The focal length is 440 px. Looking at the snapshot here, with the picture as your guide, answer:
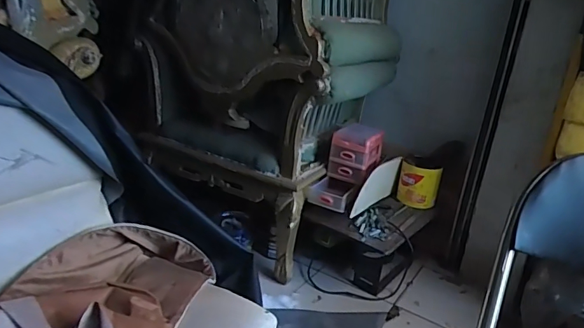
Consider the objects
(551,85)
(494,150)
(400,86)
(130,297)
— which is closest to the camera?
(130,297)

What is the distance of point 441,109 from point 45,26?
4.174 ft

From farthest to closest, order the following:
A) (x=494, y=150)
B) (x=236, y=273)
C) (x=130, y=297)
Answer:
(x=494, y=150) → (x=236, y=273) → (x=130, y=297)

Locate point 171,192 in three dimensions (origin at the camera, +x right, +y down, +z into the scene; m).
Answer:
(-0.288, 0.069, 1.115)

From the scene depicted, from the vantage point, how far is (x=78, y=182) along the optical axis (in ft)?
3.594

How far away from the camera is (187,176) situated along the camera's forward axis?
62.42 inches

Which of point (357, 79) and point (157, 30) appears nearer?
point (357, 79)

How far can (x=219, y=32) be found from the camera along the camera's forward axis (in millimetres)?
1408

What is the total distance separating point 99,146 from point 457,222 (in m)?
1.180

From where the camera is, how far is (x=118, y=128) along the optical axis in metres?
1.048

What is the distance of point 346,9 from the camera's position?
1404 mm

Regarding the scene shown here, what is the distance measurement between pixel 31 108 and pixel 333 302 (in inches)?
38.36

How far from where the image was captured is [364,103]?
5.600 feet

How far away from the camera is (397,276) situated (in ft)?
4.994

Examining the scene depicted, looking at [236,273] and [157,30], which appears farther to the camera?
[157,30]

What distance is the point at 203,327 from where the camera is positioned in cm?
88.0

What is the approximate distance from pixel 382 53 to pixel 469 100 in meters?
0.367

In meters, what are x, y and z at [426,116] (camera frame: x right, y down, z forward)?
(0.508, -0.181, 1.606)

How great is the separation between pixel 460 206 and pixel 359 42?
698 millimetres

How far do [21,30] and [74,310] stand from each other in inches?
32.00

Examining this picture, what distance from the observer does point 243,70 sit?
1363mm

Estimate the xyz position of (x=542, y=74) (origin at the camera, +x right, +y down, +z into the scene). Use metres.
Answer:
(0.778, -0.279, 1.285)

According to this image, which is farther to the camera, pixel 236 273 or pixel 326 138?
pixel 326 138
